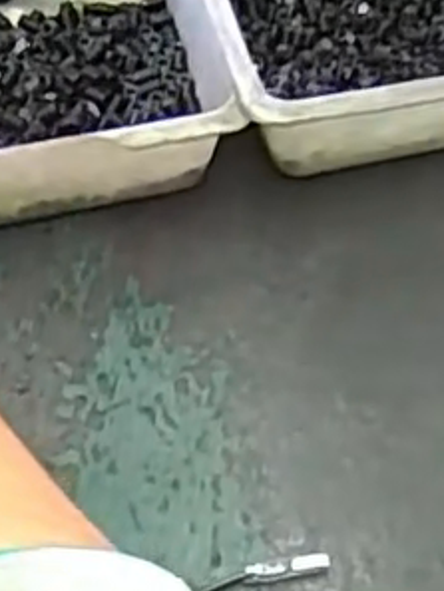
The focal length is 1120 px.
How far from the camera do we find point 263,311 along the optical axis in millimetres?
363

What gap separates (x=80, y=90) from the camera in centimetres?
37.8

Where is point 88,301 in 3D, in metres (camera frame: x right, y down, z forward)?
(-0.043, 0.002, 0.362)

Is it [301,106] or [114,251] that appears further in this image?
[114,251]

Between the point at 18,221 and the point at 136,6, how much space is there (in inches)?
3.63

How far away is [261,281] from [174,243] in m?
0.03

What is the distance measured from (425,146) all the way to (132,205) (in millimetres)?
100

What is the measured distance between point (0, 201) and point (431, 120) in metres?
0.14

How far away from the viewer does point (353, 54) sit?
1.258ft

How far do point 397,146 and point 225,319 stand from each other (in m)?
0.08

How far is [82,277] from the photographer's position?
0.36m

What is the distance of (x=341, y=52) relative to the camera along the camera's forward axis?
0.38 meters

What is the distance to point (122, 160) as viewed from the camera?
34.2 centimetres

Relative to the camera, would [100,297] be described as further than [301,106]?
Yes

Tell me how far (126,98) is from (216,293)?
0.246 ft

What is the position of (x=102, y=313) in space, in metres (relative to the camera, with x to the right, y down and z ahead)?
(-0.038, 0.006, 0.360)

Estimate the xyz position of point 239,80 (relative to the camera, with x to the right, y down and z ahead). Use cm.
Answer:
(0.5, -6.4, 33.1)

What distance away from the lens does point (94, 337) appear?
1.168 ft

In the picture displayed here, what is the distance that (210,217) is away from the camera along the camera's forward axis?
0.37 meters

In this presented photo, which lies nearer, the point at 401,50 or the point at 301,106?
the point at 301,106

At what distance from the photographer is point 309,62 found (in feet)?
1.24
